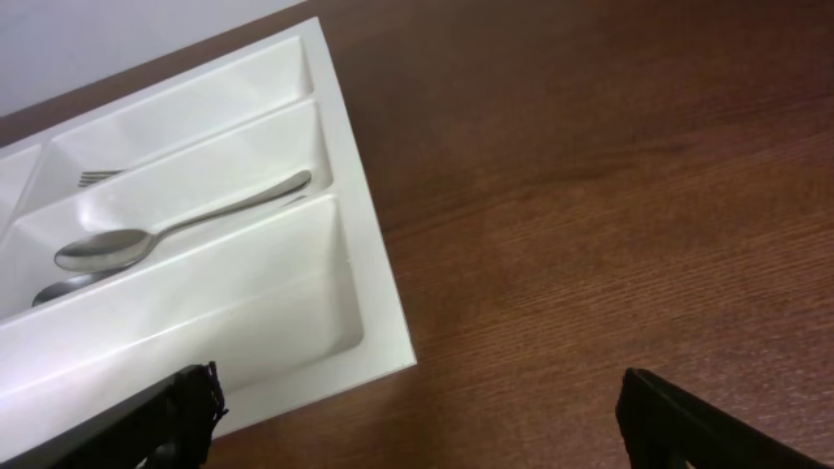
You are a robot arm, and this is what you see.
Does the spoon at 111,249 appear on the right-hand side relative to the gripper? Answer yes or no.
No.
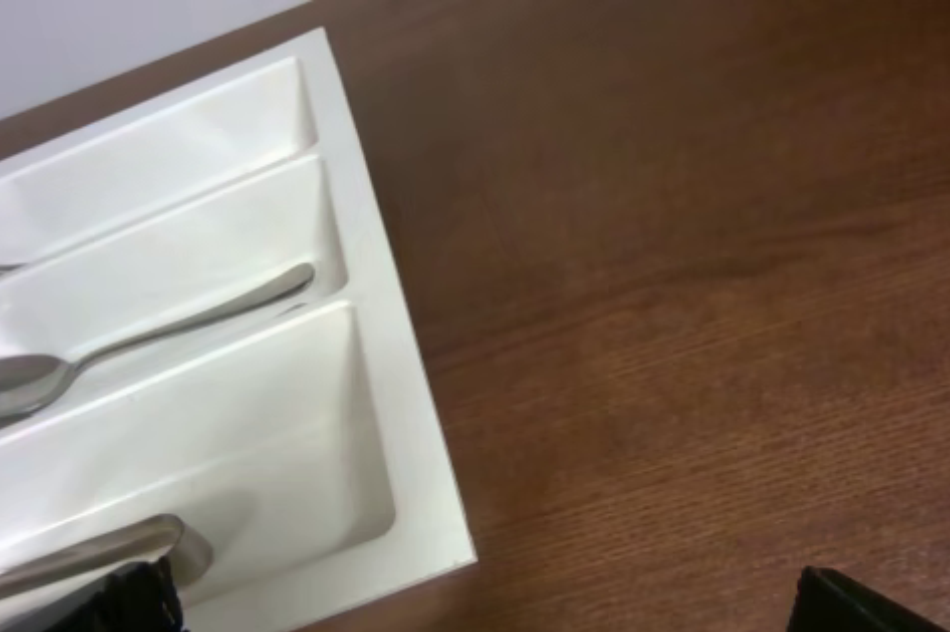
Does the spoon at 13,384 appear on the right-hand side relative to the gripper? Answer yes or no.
No.
